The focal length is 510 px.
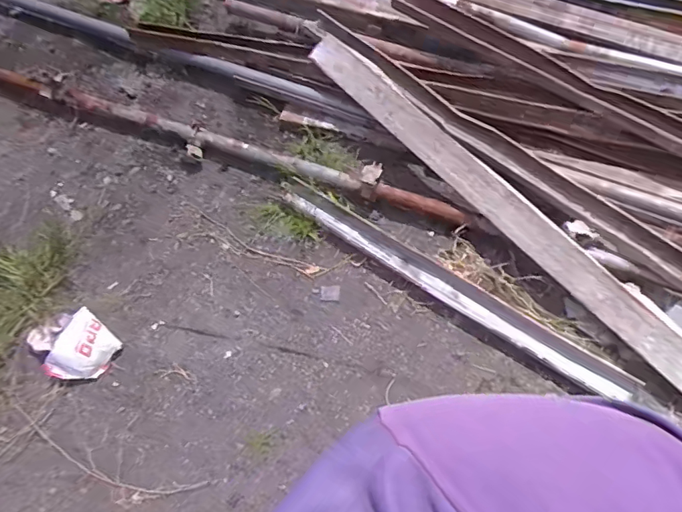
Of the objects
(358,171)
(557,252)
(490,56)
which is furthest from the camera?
(490,56)

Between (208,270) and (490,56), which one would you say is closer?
(208,270)

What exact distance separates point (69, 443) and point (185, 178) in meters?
0.81

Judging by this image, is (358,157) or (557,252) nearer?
(557,252)

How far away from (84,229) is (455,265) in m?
1.09

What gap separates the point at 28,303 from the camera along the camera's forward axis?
4.681 feet

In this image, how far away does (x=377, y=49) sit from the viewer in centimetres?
157.6

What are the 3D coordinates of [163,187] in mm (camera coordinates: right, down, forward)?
(-556, -216, 1611)

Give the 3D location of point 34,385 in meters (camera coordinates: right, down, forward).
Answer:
(-0.808, 0.342, 1.353)

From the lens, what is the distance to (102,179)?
161.2 centimetres

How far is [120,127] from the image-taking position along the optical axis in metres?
1.68

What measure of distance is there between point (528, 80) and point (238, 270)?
3.547 ft

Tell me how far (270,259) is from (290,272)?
7.9 centimetres

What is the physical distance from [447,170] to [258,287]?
2.066ft

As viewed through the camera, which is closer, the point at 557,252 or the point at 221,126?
the point at 557,252

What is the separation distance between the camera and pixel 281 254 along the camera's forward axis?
1.50 meters

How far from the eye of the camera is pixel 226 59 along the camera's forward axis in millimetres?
1675

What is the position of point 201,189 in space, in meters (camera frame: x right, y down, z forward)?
(-0.425, -0.201, 1.563)

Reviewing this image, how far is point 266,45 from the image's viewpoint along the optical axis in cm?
164.3

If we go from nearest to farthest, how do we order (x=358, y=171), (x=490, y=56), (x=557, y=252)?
(x=557, y=252), (x=358, y=171), (x=490, y=56)

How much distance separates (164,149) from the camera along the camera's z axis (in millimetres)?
1624

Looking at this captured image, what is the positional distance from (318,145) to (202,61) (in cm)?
47.2

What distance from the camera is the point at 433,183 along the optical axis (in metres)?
1.63
